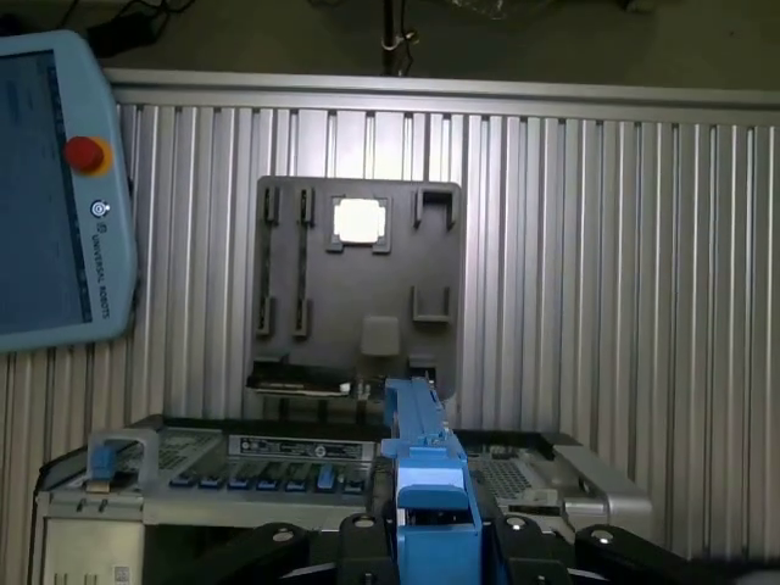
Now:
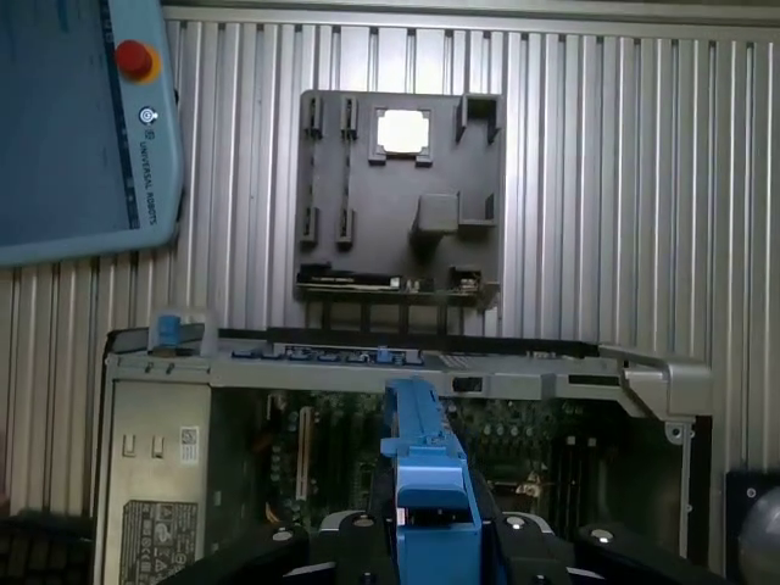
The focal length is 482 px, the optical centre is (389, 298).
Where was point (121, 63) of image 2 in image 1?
[71, 159]
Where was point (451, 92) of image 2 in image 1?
[410, 175]
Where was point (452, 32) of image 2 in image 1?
[412, 114]
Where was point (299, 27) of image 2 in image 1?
[256, 110]
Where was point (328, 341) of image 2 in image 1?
[284, 433]
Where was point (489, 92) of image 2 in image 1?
[449, 176]
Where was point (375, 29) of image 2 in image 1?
[334, 112]
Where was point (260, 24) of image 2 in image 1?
[217, 108]
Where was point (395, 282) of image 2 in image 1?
[345, 387]
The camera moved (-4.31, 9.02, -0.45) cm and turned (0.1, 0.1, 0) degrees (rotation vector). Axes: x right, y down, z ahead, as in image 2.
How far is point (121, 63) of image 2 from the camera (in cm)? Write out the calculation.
Match in image 1: (71, 159)
Lens distortion: small
Corrected for the turn = (71, 159) rotated by (-0.1, -0.1, 0) degrees = (70, 160)
Shift in y = 160 - 63 = 97 px
Pixels from centre = 160 - 298 = -138 px
Depth = (focal length * move down - pixels from centre * move ahead) / shift = (482 * 9.02 - (-138) * (-0.45)) / 97 = (4347.64 - 62.1) / 97 = 4285.54 / 97 = 44.2 cm
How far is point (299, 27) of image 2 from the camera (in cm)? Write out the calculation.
Match in image 1: (256, 110)
Lens distortion: small
Corrected for the turn = (256, 110) rotated by (-0.1, -0.1, 0) degrees = (255, 111)
Shift in y = 111 - 27 = 84 px
Pixels from centre = 111 - 298 = -187 px
Depth = (focal length * move down - pixels from centre * move ahead) / shift = (482 * 9.02 - (-187) * (-0.45)) / 84 = (4347.64 - 84.15) / 84 = 4263.49 / 84 = 50.8 cm
